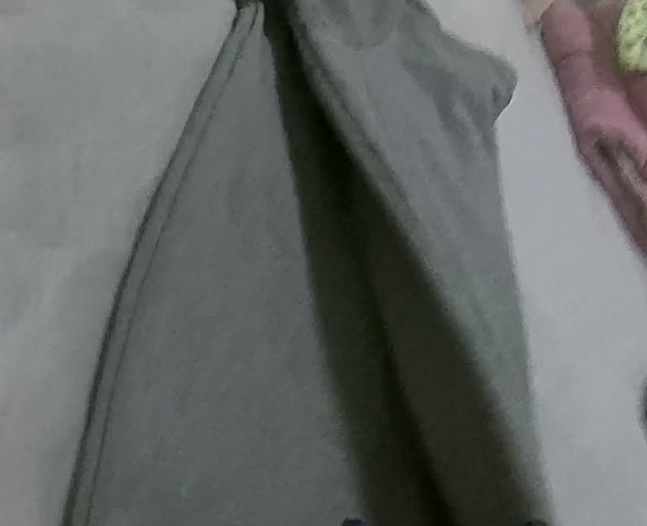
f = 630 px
Query: Depth estimate for the spot at pixel 219,150, please. Tell me briefly.
Result: Maybe 22.6 cm.
Query: Depth estimate for the spot at pixel 43,431, please. Tell me briefly.
Result: Maybe 13.2 cm.
Query: Depth estimate for the spot at pixel 162,21, please. Tell me briefly.
Result: Maybe 23.8 cm.
Query: Depth estimate for the spot at pixel 178,17, please. Tell me briefly.
Result: Maybe 24.9 cm.
